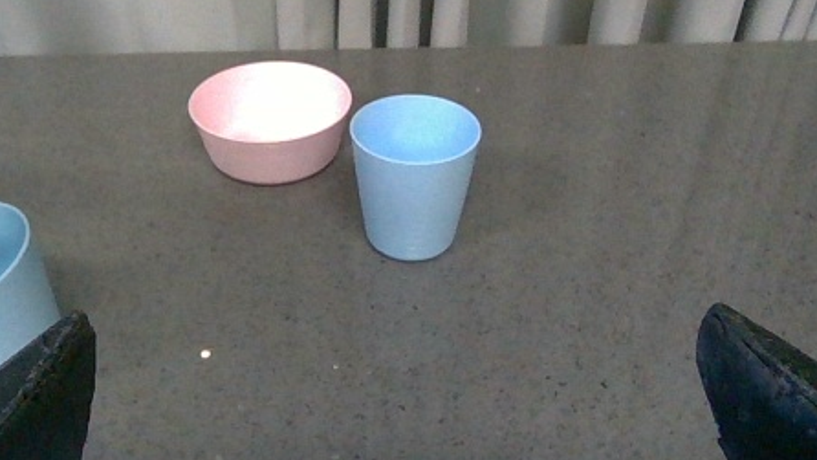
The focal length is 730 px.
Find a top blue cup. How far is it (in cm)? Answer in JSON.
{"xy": [416, 142], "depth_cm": 46.8}
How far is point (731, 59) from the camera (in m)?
0.697
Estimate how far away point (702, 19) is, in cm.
70.5
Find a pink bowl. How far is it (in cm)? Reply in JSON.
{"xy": [270, 118], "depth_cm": 59.5}
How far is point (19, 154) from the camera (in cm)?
57.0
